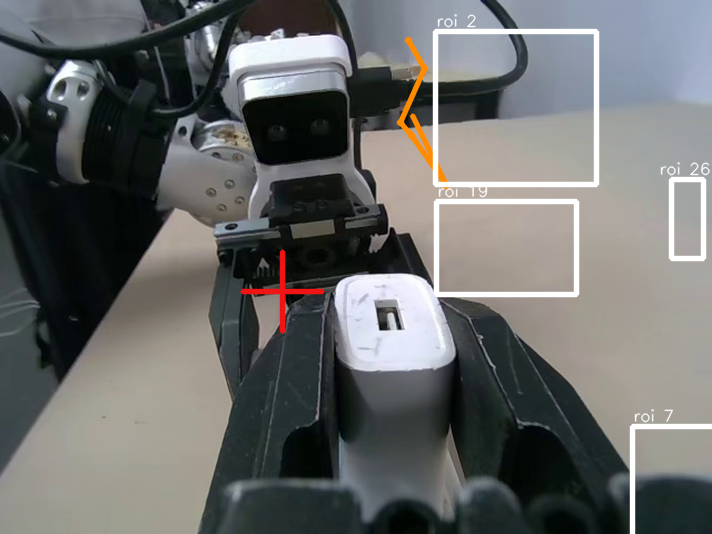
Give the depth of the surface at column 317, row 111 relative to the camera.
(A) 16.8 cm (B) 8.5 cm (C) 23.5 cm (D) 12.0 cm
(A) 16.8 cm
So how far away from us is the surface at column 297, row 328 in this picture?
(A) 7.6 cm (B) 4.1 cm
(A) 7.6 cm
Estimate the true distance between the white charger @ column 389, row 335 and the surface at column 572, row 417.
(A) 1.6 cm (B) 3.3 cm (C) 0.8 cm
(B) 3.3 cm
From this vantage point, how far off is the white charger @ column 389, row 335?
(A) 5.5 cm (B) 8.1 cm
(B) 8.1 cm
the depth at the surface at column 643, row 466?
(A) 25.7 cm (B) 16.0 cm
(B) 16.0 cm
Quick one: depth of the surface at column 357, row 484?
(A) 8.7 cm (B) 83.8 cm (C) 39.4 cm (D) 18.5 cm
(A) 8.7 cm
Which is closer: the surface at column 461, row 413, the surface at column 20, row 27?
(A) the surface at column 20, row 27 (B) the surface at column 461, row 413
(B) the surface at column 461, row 413
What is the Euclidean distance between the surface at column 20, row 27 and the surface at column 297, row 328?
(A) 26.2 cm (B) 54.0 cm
(A) 26.2 cm
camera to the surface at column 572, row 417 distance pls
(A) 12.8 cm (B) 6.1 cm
(B) 6.1 cm
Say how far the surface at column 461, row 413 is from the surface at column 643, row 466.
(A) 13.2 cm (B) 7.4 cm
(A) 13.2 cm
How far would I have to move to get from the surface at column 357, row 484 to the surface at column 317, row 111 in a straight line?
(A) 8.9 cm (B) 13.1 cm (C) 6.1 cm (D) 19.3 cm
(B) 13.1 cm
